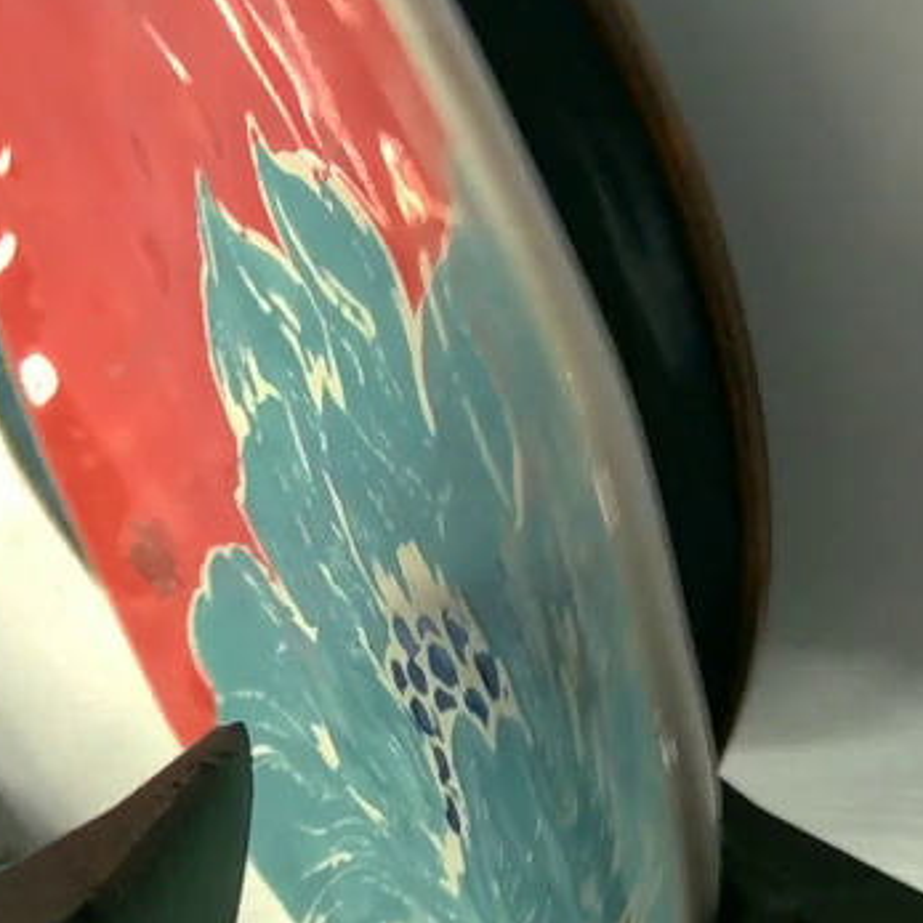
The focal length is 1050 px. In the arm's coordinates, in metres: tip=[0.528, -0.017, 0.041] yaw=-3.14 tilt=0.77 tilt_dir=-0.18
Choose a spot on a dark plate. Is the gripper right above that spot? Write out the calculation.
Dark plate: at (653, 267)
Spot straight below the gripper: (449, 738)
Error right in the picture ~ 0.017 m
Error up in the picture ~ 0.074 m
Picture right, in the arm's axes = (cos(yaw), sin(yaw)) = (cos(-3.14), sin(-3.14)) = (-1.000, -0.002)
Picture up, in the arm's axes = (-sin(yaw), cos(yaw)) = (0.002, -1.000)
Move = error right * picture right + error up * picture up = 0.017 * (-1.000, -0.002) + 0.074 * (0.002, -1.000) = (-0.017, -0.074) m
New position = tip + move = (0.528, -0.017) + (-0.017, -0.074) = (0.511, -0.091) m
Distance to move = sqrt((-0.017)**2 + (-0.074)**2) = 0.076 m
Lined up (within 0.02 m)? 0.076 >= 0.02, so no
